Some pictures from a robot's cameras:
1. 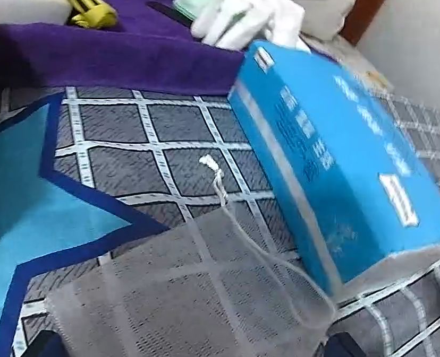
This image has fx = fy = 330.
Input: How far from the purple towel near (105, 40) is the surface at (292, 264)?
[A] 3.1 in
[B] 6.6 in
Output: [B]
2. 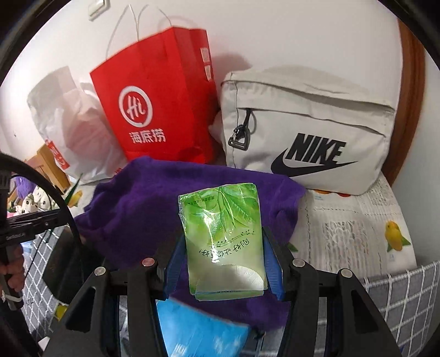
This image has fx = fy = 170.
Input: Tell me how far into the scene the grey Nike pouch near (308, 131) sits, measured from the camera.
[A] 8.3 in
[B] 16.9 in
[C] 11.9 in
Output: [A]
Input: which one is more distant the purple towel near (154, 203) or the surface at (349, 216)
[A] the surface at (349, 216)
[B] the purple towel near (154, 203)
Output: [B]
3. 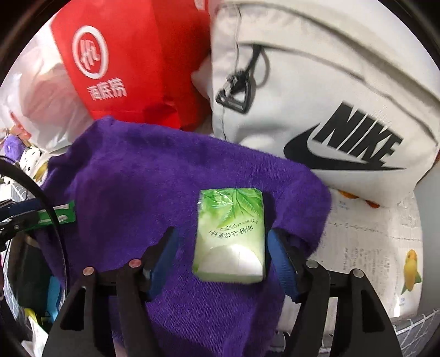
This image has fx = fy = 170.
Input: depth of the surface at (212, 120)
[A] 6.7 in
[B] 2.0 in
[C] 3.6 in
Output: [A]
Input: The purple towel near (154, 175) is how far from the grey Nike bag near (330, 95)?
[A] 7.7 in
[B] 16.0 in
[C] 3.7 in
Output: [A]
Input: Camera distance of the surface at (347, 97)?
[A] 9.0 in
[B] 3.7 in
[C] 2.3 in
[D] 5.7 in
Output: [B]
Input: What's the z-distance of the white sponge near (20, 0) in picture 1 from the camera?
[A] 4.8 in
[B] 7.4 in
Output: [B]
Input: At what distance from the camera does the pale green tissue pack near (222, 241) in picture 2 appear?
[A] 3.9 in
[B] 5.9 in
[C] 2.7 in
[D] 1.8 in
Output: [A]
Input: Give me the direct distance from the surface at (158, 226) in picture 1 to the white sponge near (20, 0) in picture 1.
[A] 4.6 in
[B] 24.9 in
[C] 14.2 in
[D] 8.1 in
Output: [D]
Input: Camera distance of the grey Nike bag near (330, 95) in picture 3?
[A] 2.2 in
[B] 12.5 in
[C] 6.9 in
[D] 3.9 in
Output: [D]
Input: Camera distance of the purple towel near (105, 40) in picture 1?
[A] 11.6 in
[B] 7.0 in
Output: [B]
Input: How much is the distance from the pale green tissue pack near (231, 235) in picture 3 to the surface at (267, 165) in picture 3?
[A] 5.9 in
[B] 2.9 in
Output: [B]
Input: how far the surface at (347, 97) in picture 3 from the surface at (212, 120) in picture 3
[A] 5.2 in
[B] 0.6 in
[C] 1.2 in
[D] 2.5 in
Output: [A]
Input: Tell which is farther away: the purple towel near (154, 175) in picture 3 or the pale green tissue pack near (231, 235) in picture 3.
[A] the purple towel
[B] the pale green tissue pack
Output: [A]
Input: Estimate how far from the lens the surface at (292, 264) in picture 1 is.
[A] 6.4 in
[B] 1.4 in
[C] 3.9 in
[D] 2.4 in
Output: [A]
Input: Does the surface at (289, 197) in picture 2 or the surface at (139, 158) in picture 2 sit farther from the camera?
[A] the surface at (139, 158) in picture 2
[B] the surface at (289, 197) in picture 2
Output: [A]
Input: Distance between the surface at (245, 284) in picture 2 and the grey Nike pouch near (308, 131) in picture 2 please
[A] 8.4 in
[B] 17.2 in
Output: [A]
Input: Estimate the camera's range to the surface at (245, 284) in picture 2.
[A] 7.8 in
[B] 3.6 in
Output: [B]
